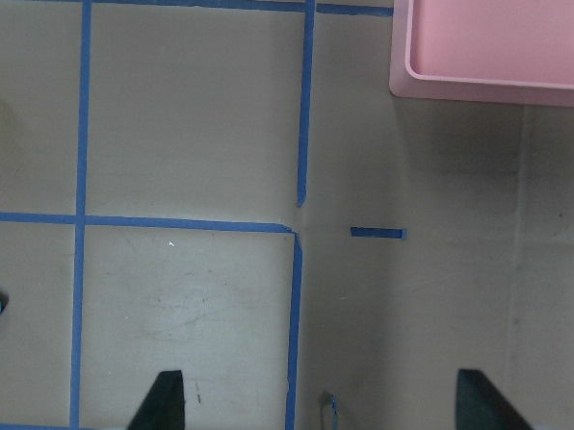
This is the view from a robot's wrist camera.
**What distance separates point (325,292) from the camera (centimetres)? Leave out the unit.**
49.3

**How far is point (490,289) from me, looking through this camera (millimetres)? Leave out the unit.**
492

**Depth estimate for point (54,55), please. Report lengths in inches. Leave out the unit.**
19.1

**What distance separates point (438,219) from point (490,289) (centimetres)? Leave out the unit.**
9.6

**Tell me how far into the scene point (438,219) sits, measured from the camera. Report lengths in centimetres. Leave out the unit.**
49.0

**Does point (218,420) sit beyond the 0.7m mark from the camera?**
No.

